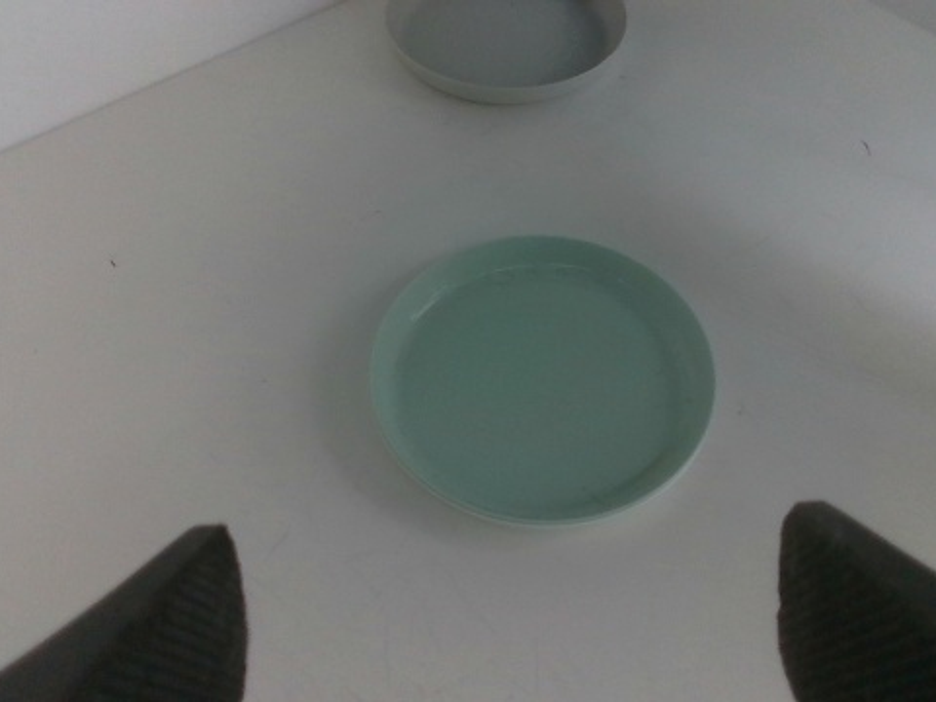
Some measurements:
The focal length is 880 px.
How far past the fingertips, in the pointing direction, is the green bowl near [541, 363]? The forward offset of the green bowl near [541, 363] from the gripper's fingertips along the approach axis is 35 cm.
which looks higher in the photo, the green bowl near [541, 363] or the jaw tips The green bowl near [541, 363] is higher in the photo.
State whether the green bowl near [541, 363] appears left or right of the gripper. To center on the green bowl near [541, 363], the arm must translate right.
